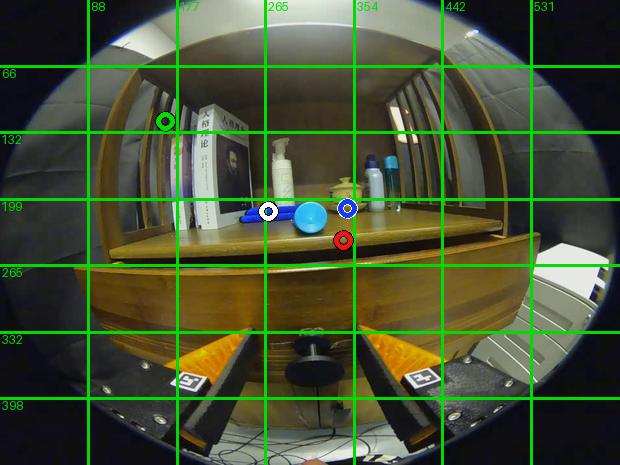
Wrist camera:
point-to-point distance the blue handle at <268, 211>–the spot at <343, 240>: 22.9 centimeters.
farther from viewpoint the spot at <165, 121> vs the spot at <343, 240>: The spot at <165, 121>.
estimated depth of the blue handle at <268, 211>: 39.0 centimeters.
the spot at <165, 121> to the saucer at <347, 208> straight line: 43.5 centimeters.
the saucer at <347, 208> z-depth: 41.6 centimeters.
